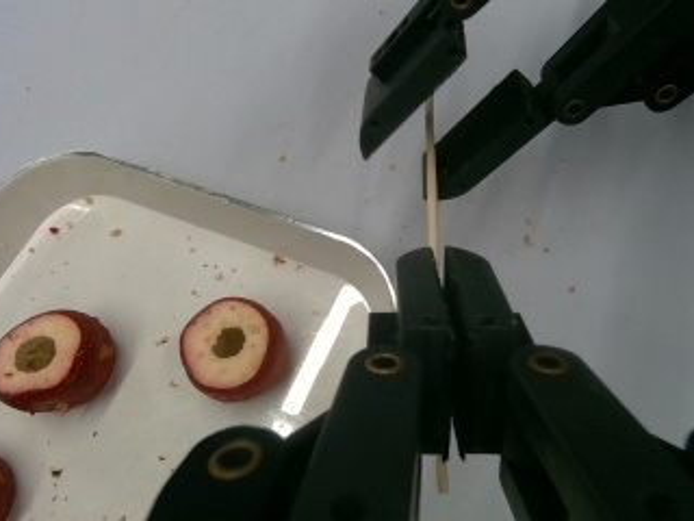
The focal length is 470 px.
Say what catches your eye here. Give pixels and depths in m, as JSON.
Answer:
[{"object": "white tray", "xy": [148, 181], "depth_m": 0.174}, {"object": "thin wooden skewer", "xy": [432, 185], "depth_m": 0.138}]

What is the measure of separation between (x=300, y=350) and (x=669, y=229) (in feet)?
0.465

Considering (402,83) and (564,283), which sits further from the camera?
(564,283)

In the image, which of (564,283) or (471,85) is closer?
(564,283)

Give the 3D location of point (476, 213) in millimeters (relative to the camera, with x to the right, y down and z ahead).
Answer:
(49, -18, 175)

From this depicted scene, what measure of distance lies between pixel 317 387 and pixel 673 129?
0.175 metres

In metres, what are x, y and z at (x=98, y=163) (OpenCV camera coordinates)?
(-0.089, -0.035, 0.178)

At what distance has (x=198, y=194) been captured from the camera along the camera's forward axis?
16.8 cm

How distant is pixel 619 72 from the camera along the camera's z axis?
4.31 inches

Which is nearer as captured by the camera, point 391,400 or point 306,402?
point 391,400

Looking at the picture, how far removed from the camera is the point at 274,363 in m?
0.142

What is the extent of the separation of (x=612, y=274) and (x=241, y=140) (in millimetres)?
153

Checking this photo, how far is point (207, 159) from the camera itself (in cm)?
19.6

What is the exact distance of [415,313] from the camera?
8.0cm

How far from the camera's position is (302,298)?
16.5cm

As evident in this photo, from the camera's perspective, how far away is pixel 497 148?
12.7 centimetres

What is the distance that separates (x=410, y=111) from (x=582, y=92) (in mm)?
44

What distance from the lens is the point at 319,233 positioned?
0.156m
